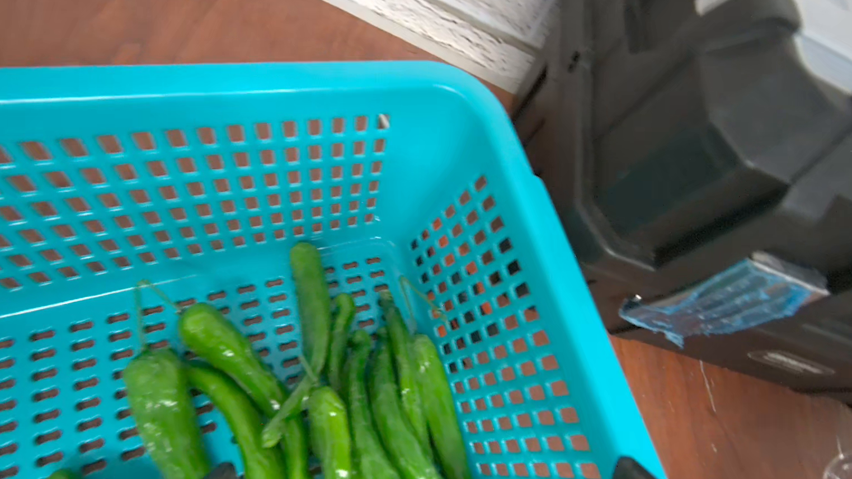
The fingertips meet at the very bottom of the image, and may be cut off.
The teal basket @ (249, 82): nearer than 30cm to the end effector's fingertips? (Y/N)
Y
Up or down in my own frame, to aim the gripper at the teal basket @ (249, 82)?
up
